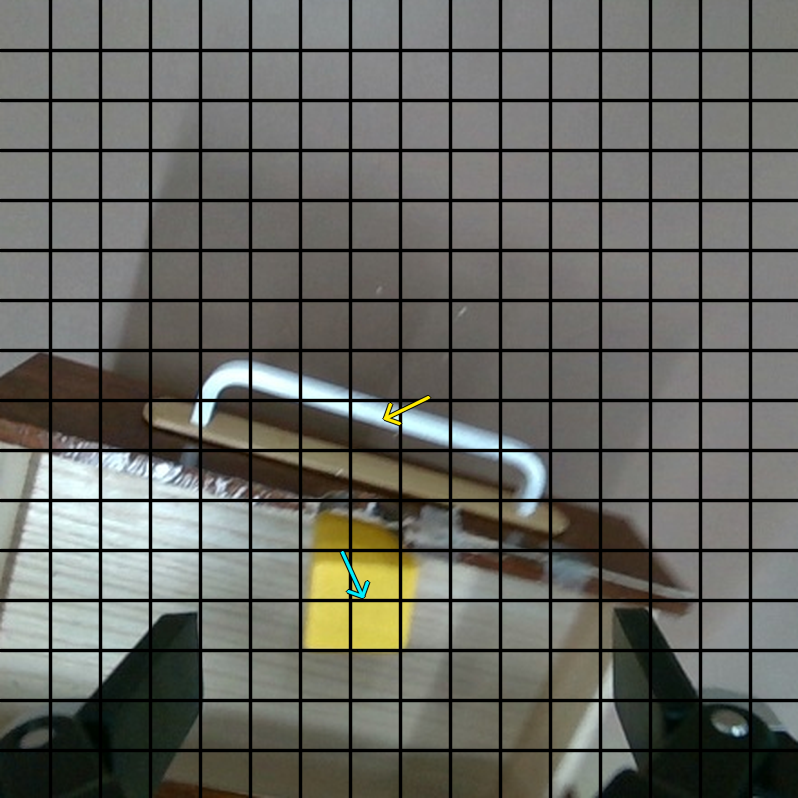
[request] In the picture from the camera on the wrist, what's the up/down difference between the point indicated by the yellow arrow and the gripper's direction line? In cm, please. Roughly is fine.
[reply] That's 2 centimetres up, gripper frame.
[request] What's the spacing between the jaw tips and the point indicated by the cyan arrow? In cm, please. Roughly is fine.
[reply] 17 centimetres away.
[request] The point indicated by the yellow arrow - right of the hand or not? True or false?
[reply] false
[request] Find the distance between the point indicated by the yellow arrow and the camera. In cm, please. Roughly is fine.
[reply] Roughly 32 centimetres.
